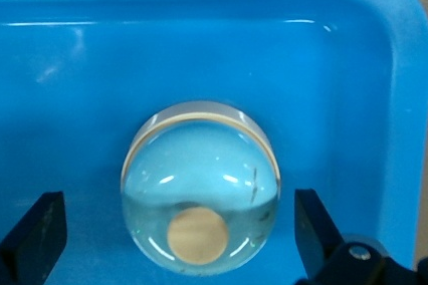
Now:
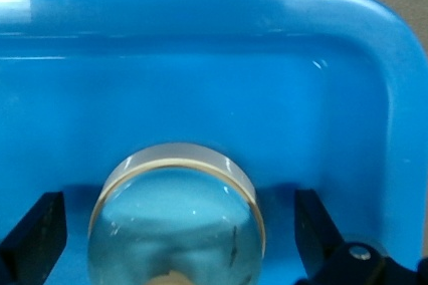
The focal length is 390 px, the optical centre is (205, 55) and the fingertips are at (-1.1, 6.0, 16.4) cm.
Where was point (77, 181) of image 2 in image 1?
[97, 148]
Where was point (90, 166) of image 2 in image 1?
[110, 131]
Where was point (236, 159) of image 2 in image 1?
[250, 114]
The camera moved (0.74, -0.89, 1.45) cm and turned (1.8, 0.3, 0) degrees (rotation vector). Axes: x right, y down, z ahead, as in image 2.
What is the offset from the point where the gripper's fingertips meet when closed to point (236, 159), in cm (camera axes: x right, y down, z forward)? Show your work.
Match in image 1: (250, 114)
Lens distortion: small
Without the rotation = (250, 114) rotated by (-1.8, -0.3, 0) degrees = (248, 127)
Shift in y = 127 - 159 = -32 px
Pixels from centre = 127 - 55 = 72 px
Depth = (focal length · move down - pixels from centre · move ahead) / shift = (390 · (-0.89) - 72 · 1.45) / (-32) = (-347.1 - 104.4) / (-32) = -451.5 / (-32) = 14.1 cm
Right of the camera = (x - centre x) · depth / focal length = (236 - 205) · 14.1 / 390 = 1.1 cm
Down from the camera = (y - centre y) · depth / focal length = (159 - 55) · 14.1 / 390 = 3.8 cm
From the fingertips = (right, down, depth) - fingertips = (1.1, 3.8, 14.1) - (-1.1, 6.0, 16.4) = (2.2, -2.2, -2.3) cm
Between the fingers? no
